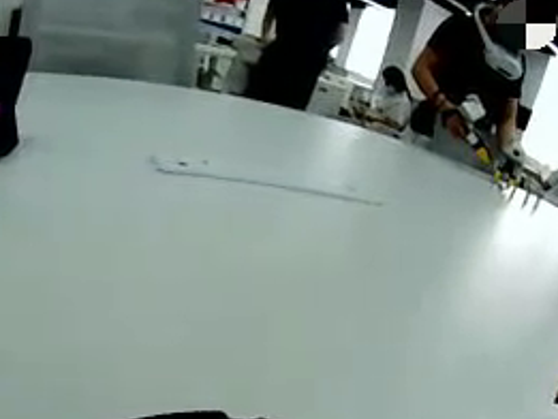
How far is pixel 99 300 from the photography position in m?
0.247

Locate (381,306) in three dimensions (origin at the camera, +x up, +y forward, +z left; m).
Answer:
(-0.073, 0.347, -0.082)

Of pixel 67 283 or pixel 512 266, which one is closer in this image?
pixel 67 283

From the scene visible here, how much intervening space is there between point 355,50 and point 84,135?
686.6 centimetres

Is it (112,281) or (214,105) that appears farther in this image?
(214,105)

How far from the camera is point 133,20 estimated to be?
105.1cm

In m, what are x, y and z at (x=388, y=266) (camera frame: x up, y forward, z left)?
(-0.051, 0.429, -0.106)

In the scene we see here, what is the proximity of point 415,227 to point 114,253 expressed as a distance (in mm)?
412

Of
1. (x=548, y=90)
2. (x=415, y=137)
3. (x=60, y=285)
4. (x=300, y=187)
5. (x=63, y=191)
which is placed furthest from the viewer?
(x=548, y=90)

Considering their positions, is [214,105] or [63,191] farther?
[214,105]

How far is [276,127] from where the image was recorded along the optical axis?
912mm

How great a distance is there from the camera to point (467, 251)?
579mm

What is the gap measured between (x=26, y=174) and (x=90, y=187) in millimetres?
67

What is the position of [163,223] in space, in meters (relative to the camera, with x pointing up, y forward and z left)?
(-0.010, 0.362, 0.094)

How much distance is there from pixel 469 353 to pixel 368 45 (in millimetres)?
6973

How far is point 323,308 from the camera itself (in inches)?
12.44

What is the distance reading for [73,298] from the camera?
0.792 ft

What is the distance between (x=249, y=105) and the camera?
3.519 ft

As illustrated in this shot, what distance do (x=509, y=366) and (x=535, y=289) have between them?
27.7 centimetres

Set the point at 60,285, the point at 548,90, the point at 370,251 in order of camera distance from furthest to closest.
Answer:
the point at 548,90 > the point at 370,251 > the point at 60,285

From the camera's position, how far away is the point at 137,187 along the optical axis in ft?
1.379

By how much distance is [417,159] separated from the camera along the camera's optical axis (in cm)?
118.2

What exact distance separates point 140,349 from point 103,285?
0.200 ft
